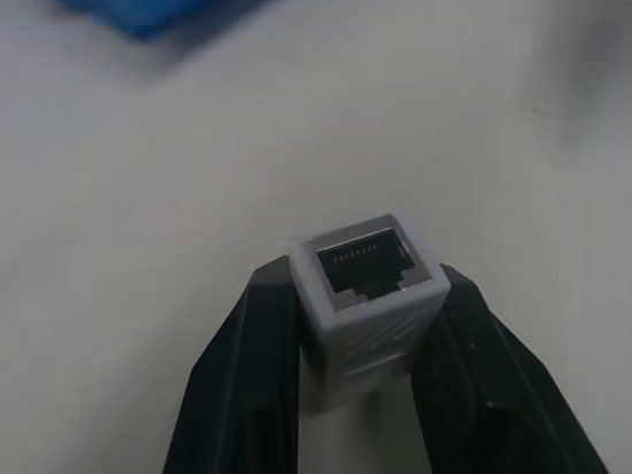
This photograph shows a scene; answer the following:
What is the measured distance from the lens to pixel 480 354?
0.215ft

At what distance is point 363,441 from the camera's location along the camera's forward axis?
0.293 ft

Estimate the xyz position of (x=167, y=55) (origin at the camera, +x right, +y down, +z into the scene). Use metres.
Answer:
(-0.053, -0.065, 0.158)

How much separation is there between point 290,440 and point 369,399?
34 mm

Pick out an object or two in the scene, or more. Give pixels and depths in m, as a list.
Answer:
- white coupler (368,285): 0.071 m

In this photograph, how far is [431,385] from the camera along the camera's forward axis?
0.077m

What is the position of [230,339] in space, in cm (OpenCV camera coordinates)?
(-1.2, 1.5, 6.6)

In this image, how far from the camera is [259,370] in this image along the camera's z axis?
0.062m

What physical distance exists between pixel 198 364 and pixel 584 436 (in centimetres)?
5.3

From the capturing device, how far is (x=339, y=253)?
0.248ft

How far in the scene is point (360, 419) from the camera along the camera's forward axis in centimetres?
9.1

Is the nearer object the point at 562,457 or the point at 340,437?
the point at 562,457

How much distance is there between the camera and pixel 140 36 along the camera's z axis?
15.2 centimetres

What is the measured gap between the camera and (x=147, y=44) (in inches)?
6.27
